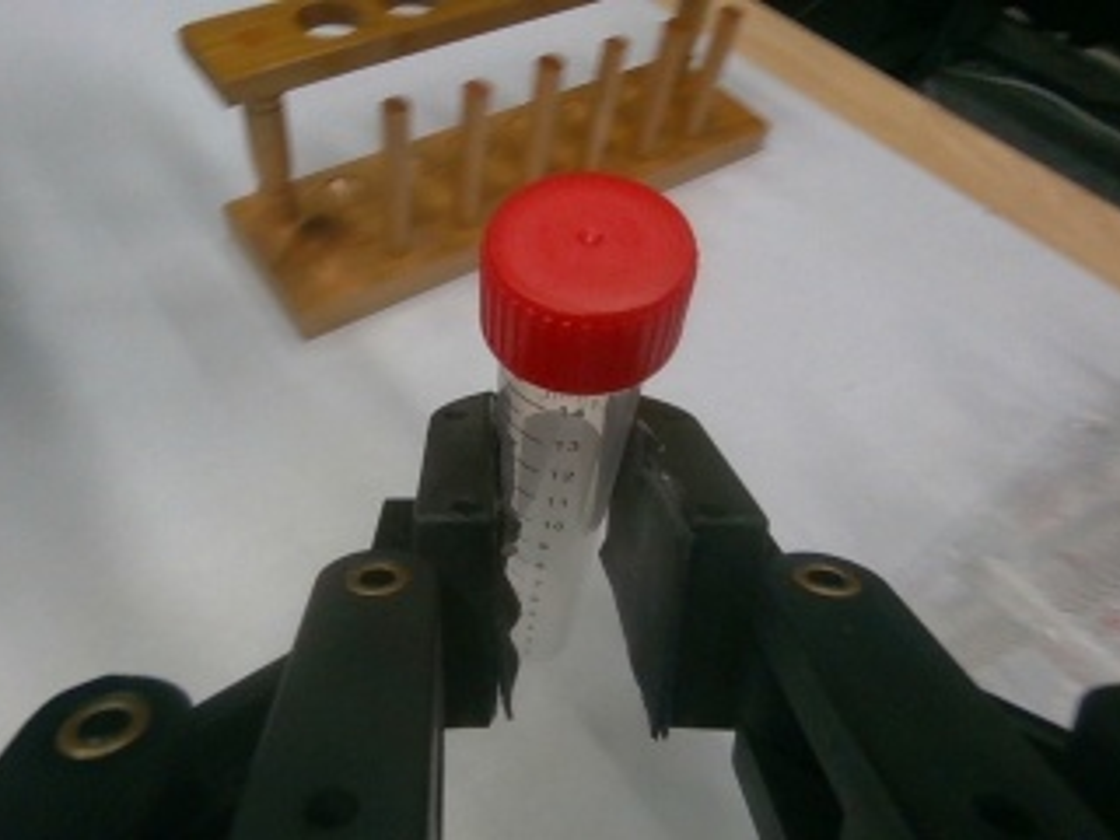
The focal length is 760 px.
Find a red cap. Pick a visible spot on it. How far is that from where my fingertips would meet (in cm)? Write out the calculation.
Where the fingertips would meet: at (541, 463), depth ≈ 11.2 cm
Red cap: at (589, 236), depth ≈ 6.0 cm
Forward = object depth − fingertip depth = 6.0 − 11.2 = -5.2 cm
Right of the fingertips ≈ 0.0 cm
Down from the fingertips ≈ -2.1 cm
Straight-line distance = √(forward² + right² + down²) = √((-5.2)² + 0.0² + (-2.1)²) = 5.6 cm
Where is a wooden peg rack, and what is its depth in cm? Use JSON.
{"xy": [355, 232], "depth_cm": 28.7}
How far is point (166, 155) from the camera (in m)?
0.331
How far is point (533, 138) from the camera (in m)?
0.279
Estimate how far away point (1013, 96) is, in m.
1.595
